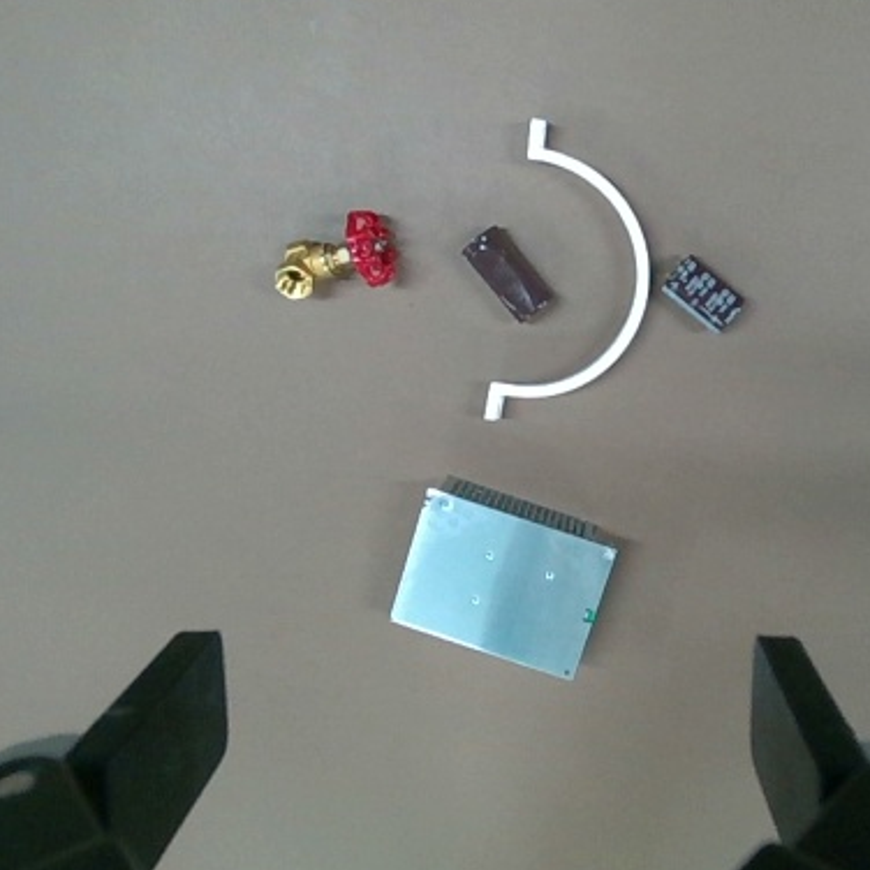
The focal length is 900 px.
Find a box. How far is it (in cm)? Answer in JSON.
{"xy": [503, 581], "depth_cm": 59.2}
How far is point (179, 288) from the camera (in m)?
0.623
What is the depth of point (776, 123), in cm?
57.7
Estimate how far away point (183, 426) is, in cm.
63.7
